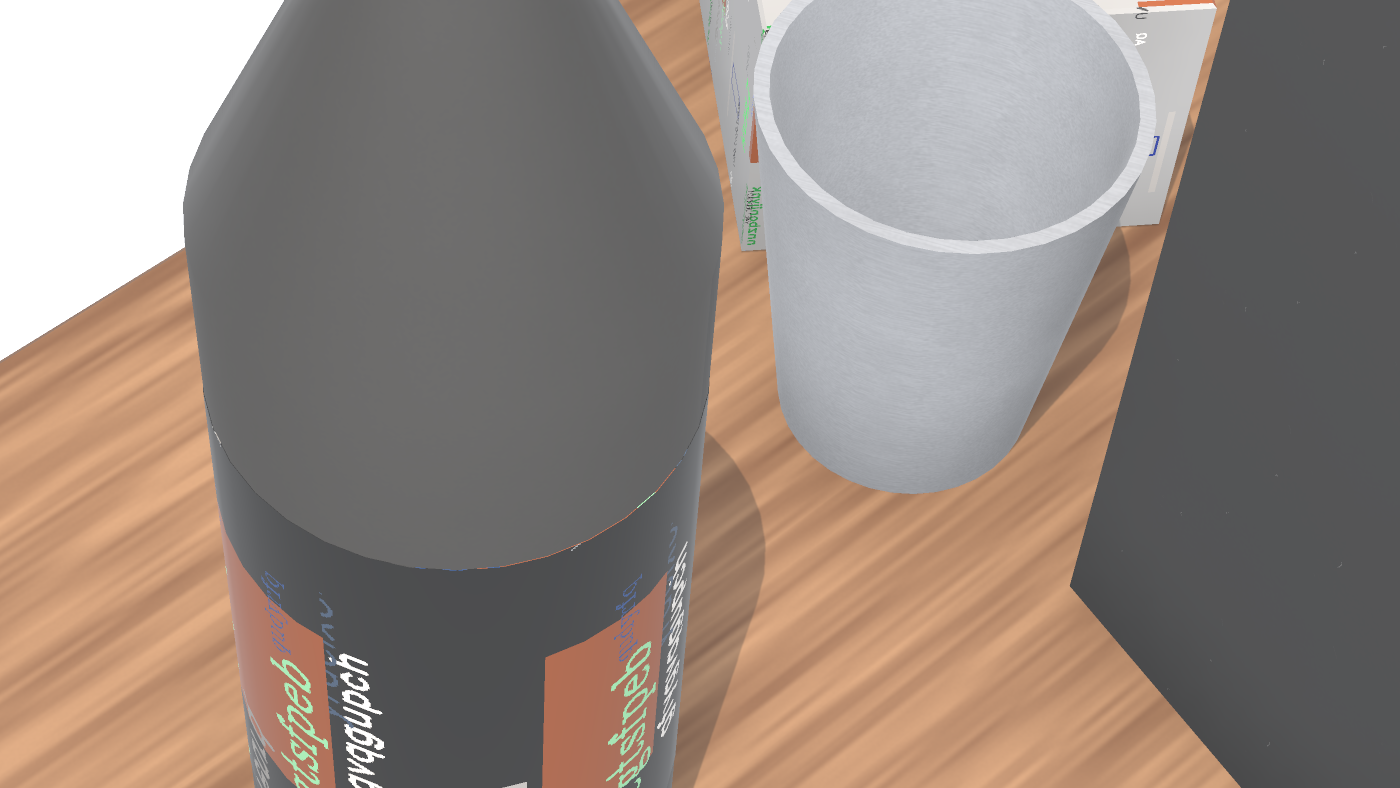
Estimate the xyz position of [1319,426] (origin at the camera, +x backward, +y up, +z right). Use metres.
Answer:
(-0.526, -0.005, 0.104)

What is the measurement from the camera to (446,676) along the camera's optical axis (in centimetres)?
47.2

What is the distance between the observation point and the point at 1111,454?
0.592m

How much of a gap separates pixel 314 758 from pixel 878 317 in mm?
144

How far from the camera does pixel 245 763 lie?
59.8 centimetres

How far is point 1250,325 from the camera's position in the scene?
530mm

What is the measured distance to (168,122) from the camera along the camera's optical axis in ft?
6.163

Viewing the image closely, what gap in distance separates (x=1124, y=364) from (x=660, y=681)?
189 mm

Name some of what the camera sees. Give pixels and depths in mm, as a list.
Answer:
- cup (939, 159): 641 mm

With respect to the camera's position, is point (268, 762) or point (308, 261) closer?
point (308, 261)

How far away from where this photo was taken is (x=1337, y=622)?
0.548m

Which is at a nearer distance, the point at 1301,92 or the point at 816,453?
the point at 1301,92

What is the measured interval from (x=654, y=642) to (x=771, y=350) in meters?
0.174

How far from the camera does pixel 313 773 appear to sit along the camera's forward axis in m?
0.512

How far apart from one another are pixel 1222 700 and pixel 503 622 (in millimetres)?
189

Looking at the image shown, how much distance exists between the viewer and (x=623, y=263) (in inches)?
16.49

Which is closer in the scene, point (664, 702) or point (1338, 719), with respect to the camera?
point (664, 702)

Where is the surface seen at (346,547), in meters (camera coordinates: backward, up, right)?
(-0.449, -0.022, -0.051)
